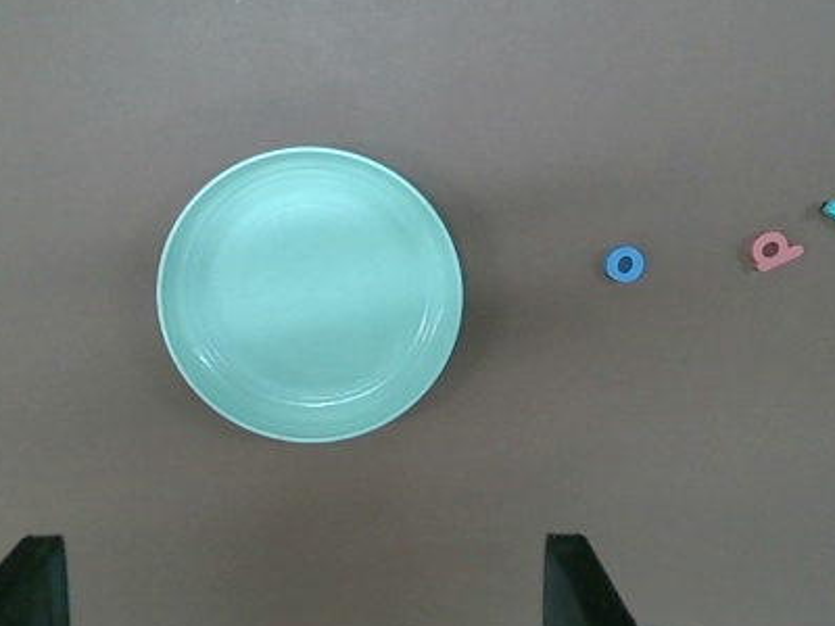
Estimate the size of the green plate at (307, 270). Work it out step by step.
Actual size: about 19.8 cm
Edge pixels: (157, 295), (462, 295)
Size in the image = 462 - 157 = 305 px
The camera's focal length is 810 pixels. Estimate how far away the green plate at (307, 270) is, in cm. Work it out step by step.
Distance from the camera = focal length * actual size / size in the image = 810 * 19.8 / 305 = 52.6 cm
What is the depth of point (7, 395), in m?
0.562
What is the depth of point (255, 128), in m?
0.530
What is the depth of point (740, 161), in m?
0.537
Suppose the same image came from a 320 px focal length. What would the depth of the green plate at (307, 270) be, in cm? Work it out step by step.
Distance from the camera = focal length * actual size / size in the image = 320 * 19.8 / 305 = 20.8 cm
